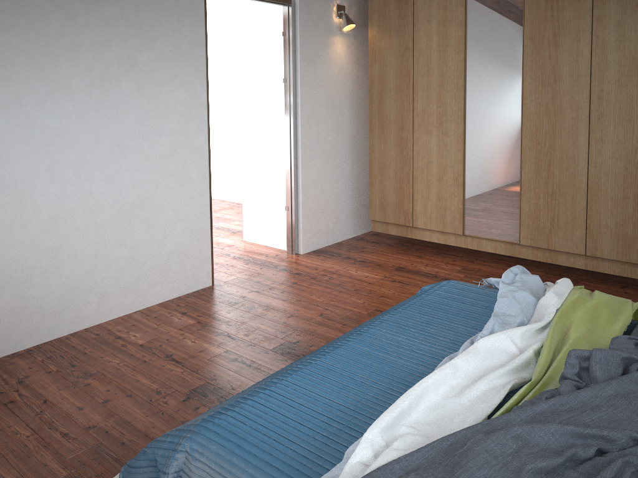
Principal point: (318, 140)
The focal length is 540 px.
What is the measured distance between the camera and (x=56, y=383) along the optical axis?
2506 millimetres

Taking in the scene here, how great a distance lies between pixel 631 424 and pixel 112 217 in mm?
2716

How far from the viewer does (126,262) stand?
328 centimetres

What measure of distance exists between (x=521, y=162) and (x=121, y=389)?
2.90 metres

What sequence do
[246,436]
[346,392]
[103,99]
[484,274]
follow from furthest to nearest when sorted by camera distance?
1. [484,274]
2. [103,99]
3. [346,392]
4. [246,436]

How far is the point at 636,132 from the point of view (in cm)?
340

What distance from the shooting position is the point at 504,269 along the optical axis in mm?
4059

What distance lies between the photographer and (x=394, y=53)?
4487 mm

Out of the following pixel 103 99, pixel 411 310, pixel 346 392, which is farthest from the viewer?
pixel 103 99

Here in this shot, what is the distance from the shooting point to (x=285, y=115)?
4471 millimetres

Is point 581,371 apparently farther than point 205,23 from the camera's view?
No

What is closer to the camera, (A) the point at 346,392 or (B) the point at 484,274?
(A) the point at 346,392

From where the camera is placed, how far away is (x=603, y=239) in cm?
356

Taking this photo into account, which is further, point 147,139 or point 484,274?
point 484,274

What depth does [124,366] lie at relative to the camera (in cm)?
266

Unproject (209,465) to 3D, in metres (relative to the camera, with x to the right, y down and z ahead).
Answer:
(-0.31, 0.92, 1.54)

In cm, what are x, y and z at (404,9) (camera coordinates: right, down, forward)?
(69, -107, 440)

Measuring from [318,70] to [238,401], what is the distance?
314cm

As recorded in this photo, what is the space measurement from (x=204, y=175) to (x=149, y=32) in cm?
101

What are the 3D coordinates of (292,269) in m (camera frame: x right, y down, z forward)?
(-0.20, 0.98, 4.11)

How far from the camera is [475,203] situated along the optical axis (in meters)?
4.13

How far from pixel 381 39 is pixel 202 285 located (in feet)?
7.94

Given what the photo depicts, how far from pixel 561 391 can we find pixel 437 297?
3.74 feet
